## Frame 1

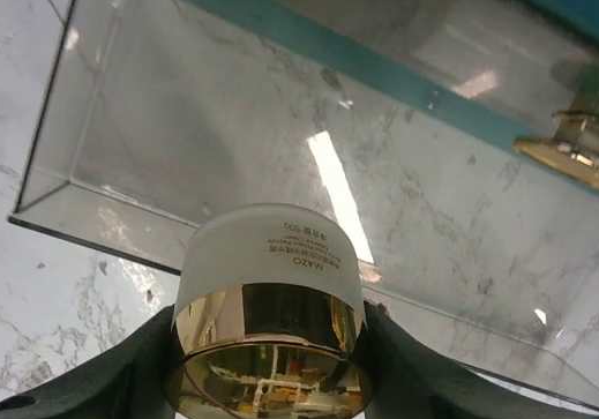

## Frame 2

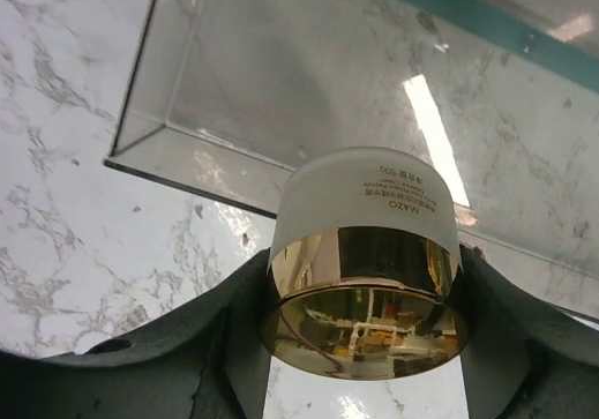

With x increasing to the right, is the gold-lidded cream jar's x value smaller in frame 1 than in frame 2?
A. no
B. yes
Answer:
B
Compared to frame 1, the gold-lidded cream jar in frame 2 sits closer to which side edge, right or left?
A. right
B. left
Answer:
A
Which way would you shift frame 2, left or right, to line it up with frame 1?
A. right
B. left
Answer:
B
